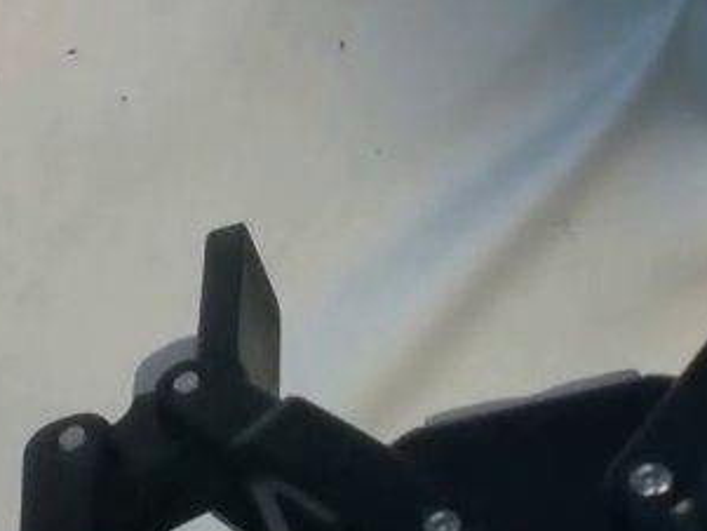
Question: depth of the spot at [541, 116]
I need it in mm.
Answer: 571 mm

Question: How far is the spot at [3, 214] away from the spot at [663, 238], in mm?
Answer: 269 mm

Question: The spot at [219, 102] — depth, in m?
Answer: 0.54 m

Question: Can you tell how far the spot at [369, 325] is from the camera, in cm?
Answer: 59 cm

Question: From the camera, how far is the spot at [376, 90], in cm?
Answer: 55 cm

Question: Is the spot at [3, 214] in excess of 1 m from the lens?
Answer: No

